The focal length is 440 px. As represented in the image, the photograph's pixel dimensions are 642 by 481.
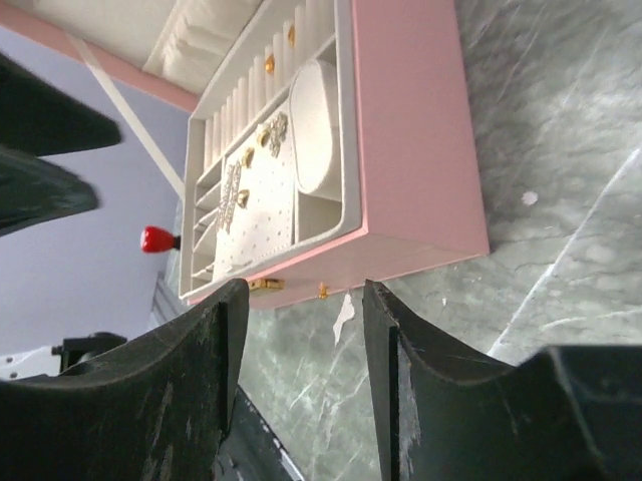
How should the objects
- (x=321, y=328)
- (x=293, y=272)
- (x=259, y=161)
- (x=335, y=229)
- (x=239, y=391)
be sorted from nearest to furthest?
1. (x=335, y=229)
2. (x=293, y=272)
3. (x=259, y=161)
4. (x=321, y=328)
5. (x=239, y=391)

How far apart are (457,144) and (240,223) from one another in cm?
13.9

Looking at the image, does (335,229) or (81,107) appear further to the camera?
(81,107)

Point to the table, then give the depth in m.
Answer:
(310, 376), 0.330 m

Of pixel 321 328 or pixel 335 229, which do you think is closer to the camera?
pixel 335 229

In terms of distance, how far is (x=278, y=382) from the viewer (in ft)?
1.210

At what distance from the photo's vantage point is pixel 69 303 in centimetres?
69.0

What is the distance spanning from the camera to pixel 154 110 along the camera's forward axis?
69.0cm

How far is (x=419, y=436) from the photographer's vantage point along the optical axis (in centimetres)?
6.7

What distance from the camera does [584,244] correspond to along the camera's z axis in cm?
17.5

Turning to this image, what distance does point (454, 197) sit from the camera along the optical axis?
0.205 m

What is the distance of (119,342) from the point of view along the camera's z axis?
0.463 m

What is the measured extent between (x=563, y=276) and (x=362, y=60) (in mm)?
126

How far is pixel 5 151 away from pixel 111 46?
0.715 ft

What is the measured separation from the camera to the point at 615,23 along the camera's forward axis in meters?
0.175

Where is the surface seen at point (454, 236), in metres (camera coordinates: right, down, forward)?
(0.061, -0.002, 0.198)

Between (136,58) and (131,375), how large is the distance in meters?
0.364

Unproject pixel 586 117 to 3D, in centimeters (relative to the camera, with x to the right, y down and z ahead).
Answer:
(11.1, -5.2, 18.1)
